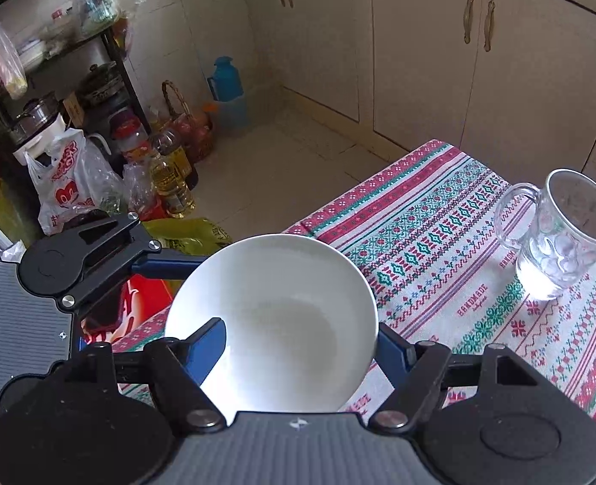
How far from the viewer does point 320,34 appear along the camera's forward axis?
105.6 centimetres

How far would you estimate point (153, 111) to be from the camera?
1226mm

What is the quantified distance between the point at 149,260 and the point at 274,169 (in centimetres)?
114.4

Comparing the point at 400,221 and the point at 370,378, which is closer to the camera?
the point at 370,378

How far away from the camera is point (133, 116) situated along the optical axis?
1154 millimetres

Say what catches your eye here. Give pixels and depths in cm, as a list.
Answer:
- mug [561, 237]: 17.3 cm

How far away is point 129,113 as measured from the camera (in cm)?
116.5

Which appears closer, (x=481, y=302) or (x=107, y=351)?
(x=107, y=351)

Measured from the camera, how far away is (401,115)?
39.35 inches

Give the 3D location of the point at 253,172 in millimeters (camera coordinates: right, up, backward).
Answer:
(-184, 288, -1275)

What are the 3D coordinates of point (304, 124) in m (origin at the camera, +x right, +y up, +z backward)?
(0.030, 0.563, -1.446)

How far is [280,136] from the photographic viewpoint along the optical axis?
1411 millimetres

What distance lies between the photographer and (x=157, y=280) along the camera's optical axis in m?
0.47

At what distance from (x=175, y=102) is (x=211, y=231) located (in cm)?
74.6

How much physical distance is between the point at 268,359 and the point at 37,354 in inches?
4.68

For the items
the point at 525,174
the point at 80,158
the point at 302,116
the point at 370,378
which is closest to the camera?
the point at 370,378

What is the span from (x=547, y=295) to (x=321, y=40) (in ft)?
3.94

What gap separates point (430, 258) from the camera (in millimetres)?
274
